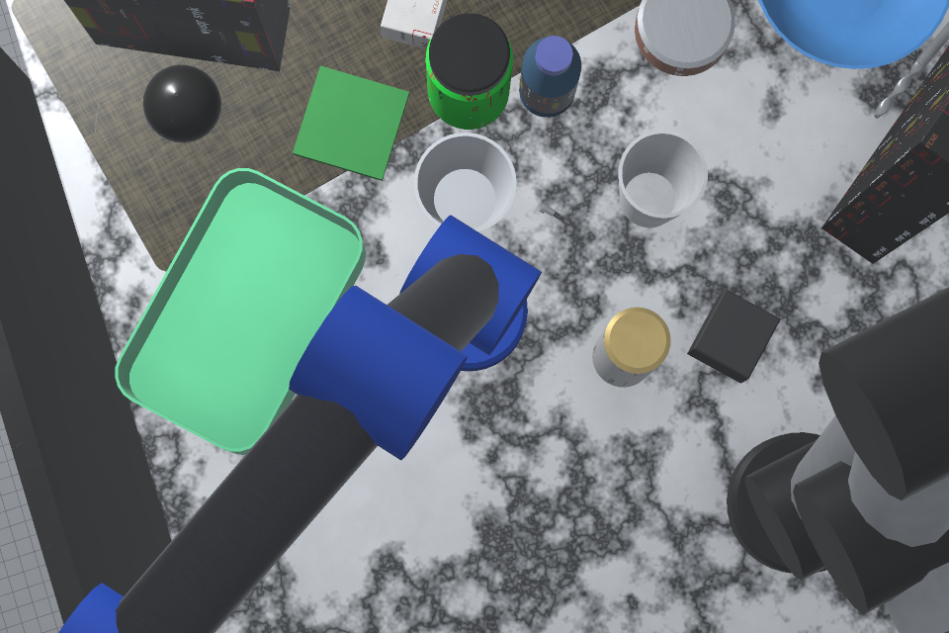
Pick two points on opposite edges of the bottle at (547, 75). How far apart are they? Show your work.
True span ≈ 4.9 cm
Edges: (521, 70), (578, 82)
Apparent span = √((578 − 521)² + (82 − 70)²) = 58 px
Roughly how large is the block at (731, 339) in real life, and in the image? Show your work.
True span ≈ 6.3 cm
Edges: (716, 369), (751, 303)
Apparent span = √((751 − 716)² + (369 − 303)²) = 75 px
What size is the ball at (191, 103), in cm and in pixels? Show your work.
True span ≈ 6.5 cm
Edges: (143, 103), (220, 103)
Apparent span = 220 − 143 = 77 px
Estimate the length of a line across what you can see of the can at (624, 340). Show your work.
True span ≈ 5.1 cm
Edges: (608, 324), (654, 370)
Apparent span = √((654 − 608)² + (370 − 324)²) = 65 px
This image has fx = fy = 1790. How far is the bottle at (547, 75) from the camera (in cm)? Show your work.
Distance = focal length × true span ÷ apparent span = 1790 × 4.9 ÷ 58 = 151.2 cm
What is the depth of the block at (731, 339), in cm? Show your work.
Distance = focal length × true span ÷ apparent span = 1790 × 6.3 ÷ 75 = 150.4 cm
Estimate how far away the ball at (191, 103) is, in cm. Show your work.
Distance = focal length × true span ÷ apparent span = 1790 × 6.5 ÷ 77 = 151.1 cm
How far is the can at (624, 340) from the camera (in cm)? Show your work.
Distance = focal length × true span ÷ apparent span = 1790 × 5.1 ÷ 65 = 140.4 cm
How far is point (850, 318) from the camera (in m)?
1.557
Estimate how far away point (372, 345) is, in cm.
107.1
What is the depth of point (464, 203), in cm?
156.2
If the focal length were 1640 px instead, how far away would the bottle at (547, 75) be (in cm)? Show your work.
Distance = focal length × true span ÷ apparent span = 1640 × 4.9 ÷ 58 = 138.6 cm
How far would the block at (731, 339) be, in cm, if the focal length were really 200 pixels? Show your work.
Distance = focal length × true span ÷ apparent span = 200 × 6.3 ÷ 75 = 16.8 cm
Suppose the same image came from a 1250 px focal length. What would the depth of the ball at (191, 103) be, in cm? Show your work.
Distance = focal length × true span ÷ apparent span = 1250 × 6.5 ÷ 77 = 105.5 cm
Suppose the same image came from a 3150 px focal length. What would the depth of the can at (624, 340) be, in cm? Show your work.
Distance = focal length × true span ÷ apparent span = 3150 × 5.1 ÷ 65 = 247.2 cm
